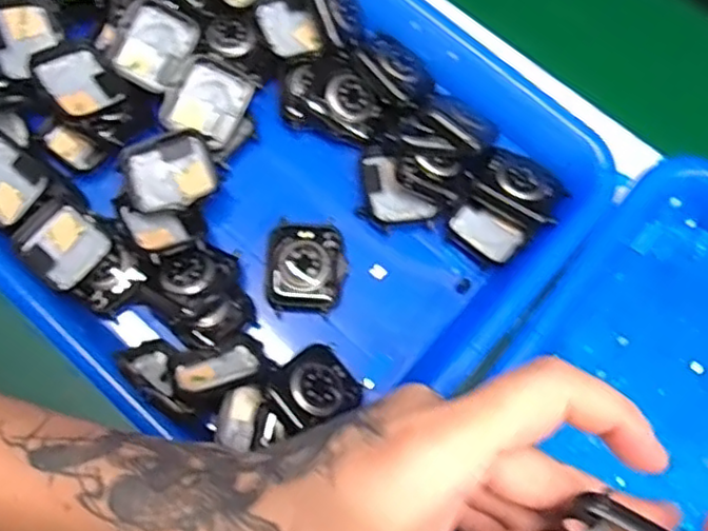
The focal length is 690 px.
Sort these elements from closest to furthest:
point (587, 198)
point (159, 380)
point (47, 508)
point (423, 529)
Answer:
point (423, 529)
point (47, 508)
point (159, 380)
point (587, 198)

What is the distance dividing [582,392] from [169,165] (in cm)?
22.3

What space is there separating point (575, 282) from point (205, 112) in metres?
0.200

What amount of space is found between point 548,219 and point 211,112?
176mm

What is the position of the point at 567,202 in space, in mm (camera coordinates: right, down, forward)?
(104, -31, 347)

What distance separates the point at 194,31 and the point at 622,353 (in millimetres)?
265

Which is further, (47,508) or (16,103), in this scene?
(16,103)

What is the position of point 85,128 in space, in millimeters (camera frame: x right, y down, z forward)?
(-130, -67, 326)

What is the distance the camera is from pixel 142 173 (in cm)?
33.3

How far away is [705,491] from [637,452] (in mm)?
144

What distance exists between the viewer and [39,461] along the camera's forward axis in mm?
234

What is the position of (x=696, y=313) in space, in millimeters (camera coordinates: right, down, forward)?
(166, 23, 347)

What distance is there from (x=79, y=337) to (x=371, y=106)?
0.184m

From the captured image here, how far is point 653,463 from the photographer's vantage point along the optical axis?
21.1cm

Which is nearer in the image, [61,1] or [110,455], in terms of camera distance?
[110,455]

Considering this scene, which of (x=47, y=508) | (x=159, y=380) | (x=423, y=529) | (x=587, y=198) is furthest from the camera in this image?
(x=587, y=198)

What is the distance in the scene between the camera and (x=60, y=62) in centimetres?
33.4

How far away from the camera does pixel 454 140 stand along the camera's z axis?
0.337 m

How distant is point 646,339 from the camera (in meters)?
0.341

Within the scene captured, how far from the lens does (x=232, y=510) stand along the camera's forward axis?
0.215 metres

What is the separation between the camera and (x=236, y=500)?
217mm

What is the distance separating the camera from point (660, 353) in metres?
0.339
